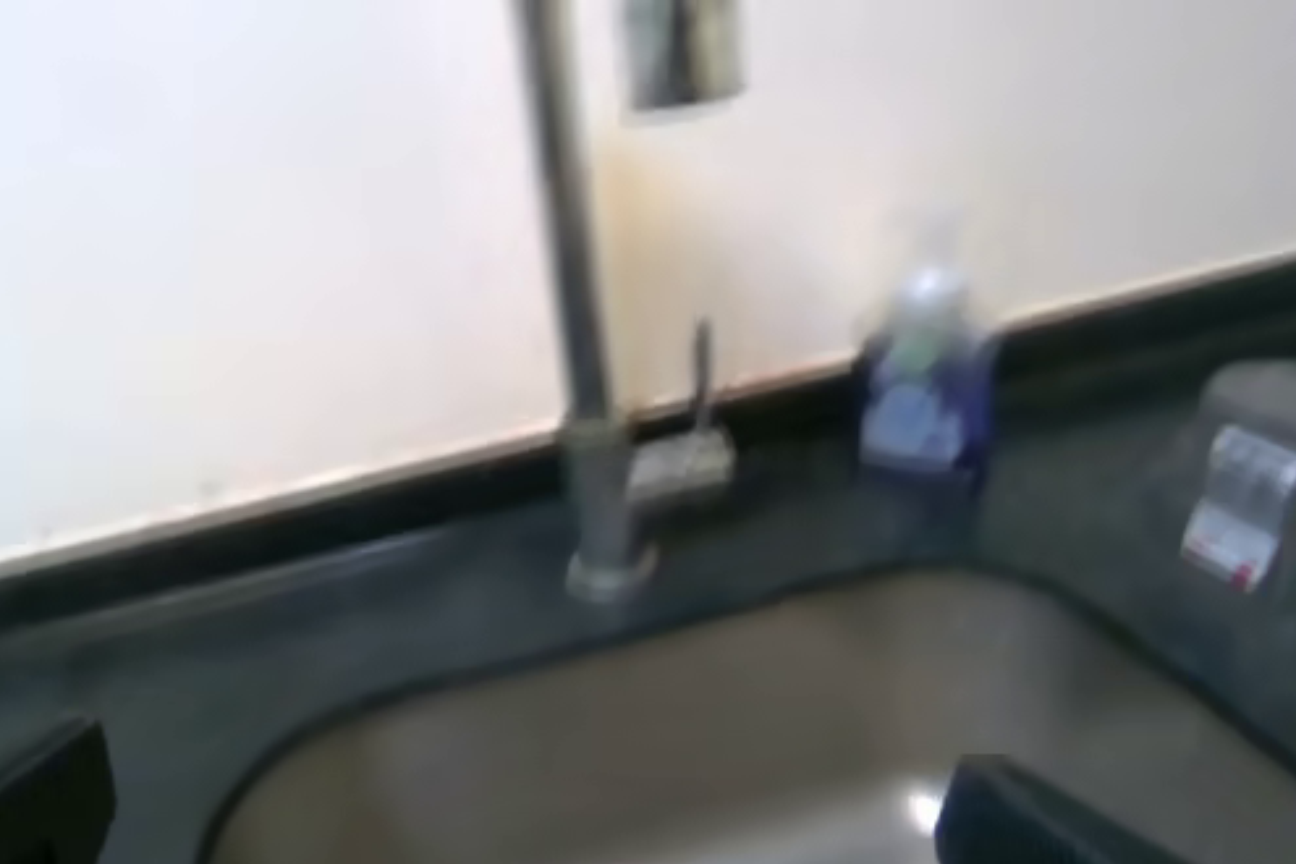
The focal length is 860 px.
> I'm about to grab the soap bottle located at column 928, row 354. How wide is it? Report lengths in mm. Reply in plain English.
To grasp the soap bottle located at column 928, row 354, the gripper must open about 70 mm.
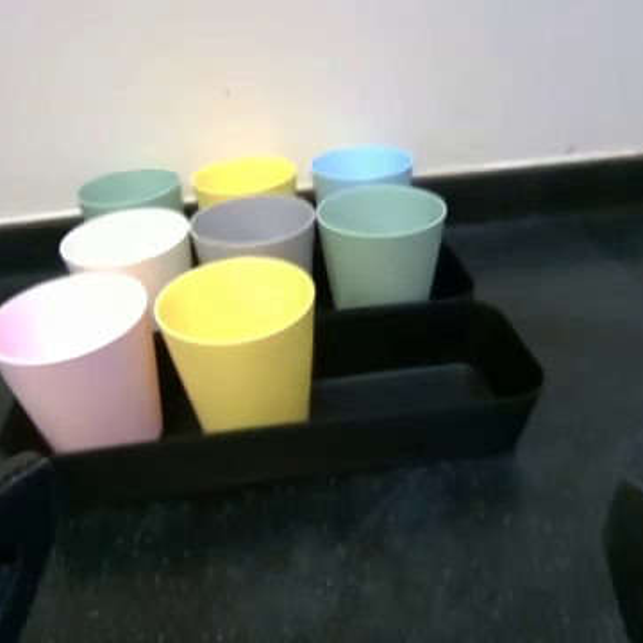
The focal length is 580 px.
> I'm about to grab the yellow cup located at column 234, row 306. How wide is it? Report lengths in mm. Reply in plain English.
To grasp the yellow cup located at column 234, row 306, the gripper must open about 67 mm.
